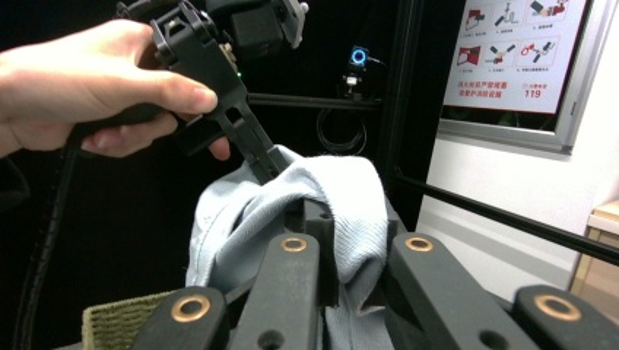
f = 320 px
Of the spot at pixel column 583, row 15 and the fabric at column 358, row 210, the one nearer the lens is the fabric at column 358, row 210.
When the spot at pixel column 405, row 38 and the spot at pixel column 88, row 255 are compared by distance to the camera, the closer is the spot at pixel column 88, row 255.
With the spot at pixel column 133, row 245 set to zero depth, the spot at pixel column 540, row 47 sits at 19.6 centimetres.
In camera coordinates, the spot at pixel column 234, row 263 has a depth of 12.8 centimetres.
